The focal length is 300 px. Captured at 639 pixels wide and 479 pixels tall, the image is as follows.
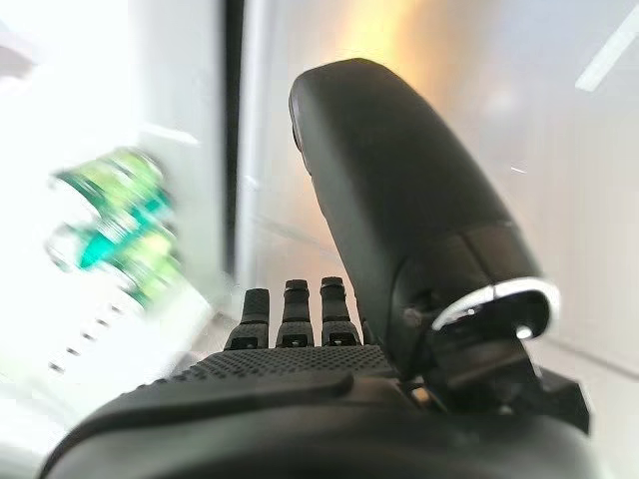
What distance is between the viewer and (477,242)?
49mm

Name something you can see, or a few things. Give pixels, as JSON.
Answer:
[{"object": "cans", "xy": [116, 225]}]
